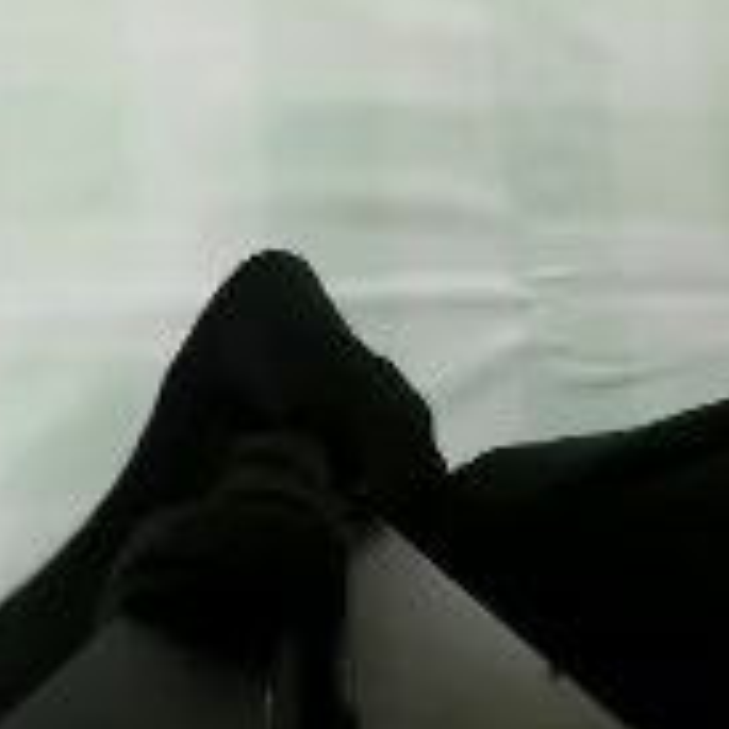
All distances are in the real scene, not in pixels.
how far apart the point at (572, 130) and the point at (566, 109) 0.7 cm
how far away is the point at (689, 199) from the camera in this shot 40.5 cm
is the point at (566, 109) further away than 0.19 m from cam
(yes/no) Yes
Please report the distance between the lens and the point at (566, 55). 40.0 cm
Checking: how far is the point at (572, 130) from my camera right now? 39.6 cm
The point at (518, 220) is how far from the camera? 38.6 cm
